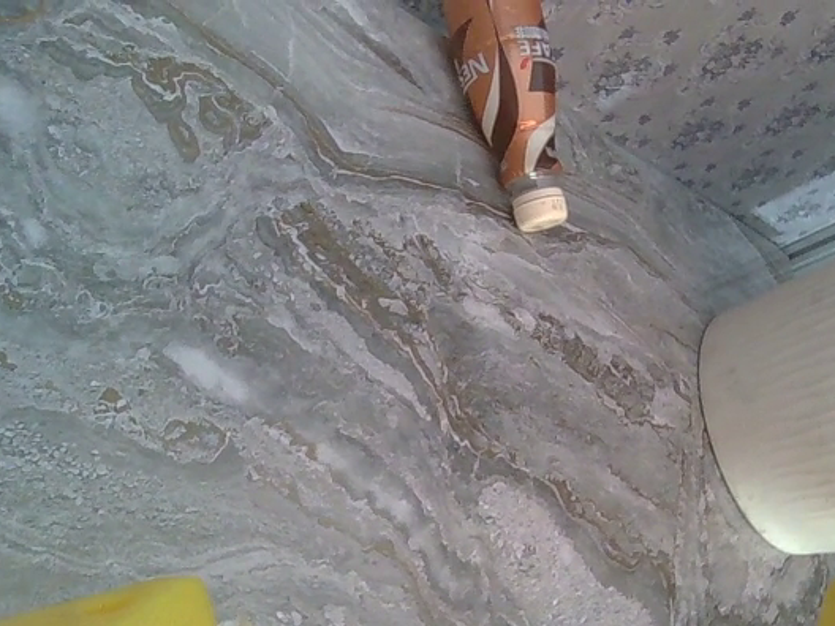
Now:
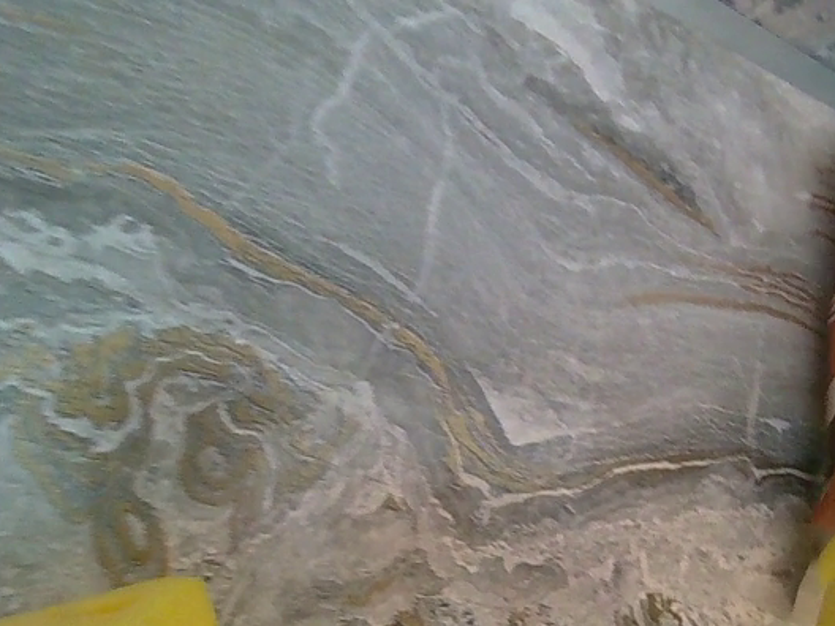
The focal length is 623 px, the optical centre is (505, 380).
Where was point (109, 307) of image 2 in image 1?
[162, 48]
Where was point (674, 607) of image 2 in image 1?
[434, 244]
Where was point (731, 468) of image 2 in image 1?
[451, 193]
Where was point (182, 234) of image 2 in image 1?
[187, 30]
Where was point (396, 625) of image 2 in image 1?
[300, 206]
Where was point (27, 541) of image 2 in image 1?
[143, 124]
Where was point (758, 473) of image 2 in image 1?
[466, 200]
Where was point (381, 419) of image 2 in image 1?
[281, 123]
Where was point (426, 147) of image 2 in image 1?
[283, 24]
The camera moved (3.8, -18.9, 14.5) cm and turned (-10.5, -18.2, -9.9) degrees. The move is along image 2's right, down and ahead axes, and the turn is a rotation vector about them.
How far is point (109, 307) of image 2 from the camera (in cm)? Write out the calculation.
In image 1: (162, 48)
Lens distortion: small
With the camera's turn undone = (162, 48) rotated by (10.5, 18.2, 9.9) degrees = (432, -110)
Disparity in y = -110 - 307 = -417 px
Pixels from centre = -110 - 380 = -490 px
Depth = (focal length · move down - pixels from centre · move ahead) / disparity = (623 · (-18.9) - (-490) · 14.5) / (-417) = (-11774.7 - (-7105)) / (-417) = -4669.7 / (-417) = 11.2 cm
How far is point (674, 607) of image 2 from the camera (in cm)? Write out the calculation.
In image 1: (434, 244)
Lens distortion: small
With the camera's turn undone = (434, 244) rotated by (10.5, 18.2, 9.9) degrees = (673, 120)
Disparity in y = 120 - 607 = -487 px
Pixels from centre = 120 - 380 = -260 px
Depth = (focal length · move down - pixels from centre · move ahead) / disparity = (623 · (-18.9) - (-260) · 14.5) / (-487) = (-11774.7 - (-3770)) / (-487) = -8004.7 / (-487) = 16.4 cm
